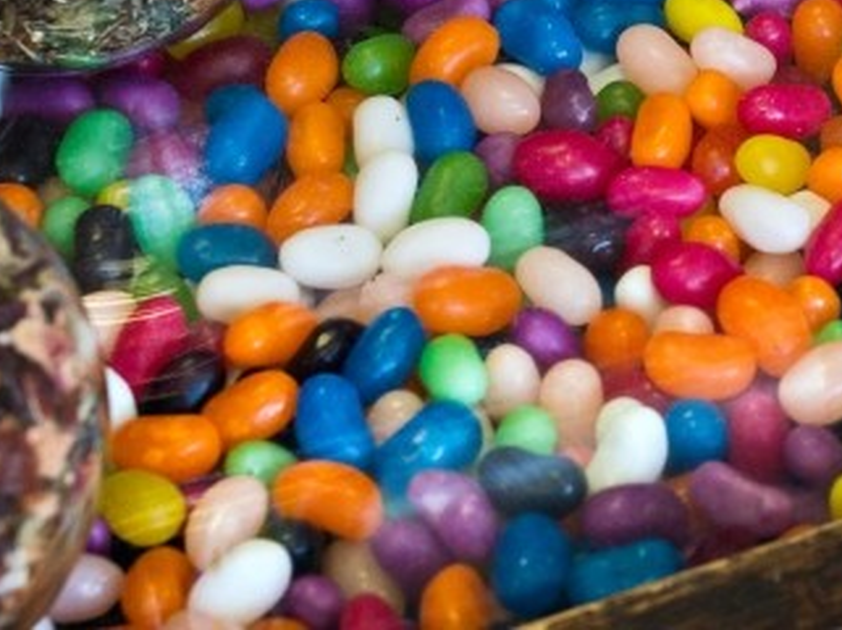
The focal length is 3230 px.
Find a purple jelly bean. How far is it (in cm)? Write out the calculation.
Position in the image: (636, 515)
Endpoints: (581, 515), (688, 513)
Span in pixels = sqrt((688 - 581)**2 + (515 - 513)**2) = 107 px
Physical span ~ 1.8 cm
Distance from the camera = focal length * physical span / span in pixels = 3230 * 1.8 / 107 = 54.3 cm
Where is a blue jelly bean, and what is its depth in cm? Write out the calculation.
Position in the image: (622, 568)
Endpoints: (570, 584), (680, 552)
Span in pixels = sqrt((680 - 570)**2 + (584 - 552)**2) = 115 px
Physical span ~ 1.9 cm
Distance from the camera = focal length * physical span / span in pixels = 3230 * 1.9 / 115 = 53.4 cm
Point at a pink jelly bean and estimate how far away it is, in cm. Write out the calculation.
Position in the image: (565, 166)
Endpoints: (515, 161), (620, 169)
Span in pixels = sqrt((620 - 515)**2 + (169 - 161)**2) = 105 px
Physical span ~ 2.0 cm
Distance from the camera = focal length * physical span / span in pixels = 3230 * 2.0 / 105 = 61.5 cm
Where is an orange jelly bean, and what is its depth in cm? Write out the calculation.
Position in the image: (699, 363)
Endpoints: (646, 360), (754, 368)
Span in pixels = sqrt((754 - 646)**2 + (368 - 360)**2) = 108 px
Physical span ~ 1.9 cm
Distance from the camera = focal length * physical span / span in pixels = 3230 * 1.9 / 108 = 56.8 cm
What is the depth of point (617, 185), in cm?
61.3
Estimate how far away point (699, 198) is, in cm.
61.3
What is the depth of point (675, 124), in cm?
62.2
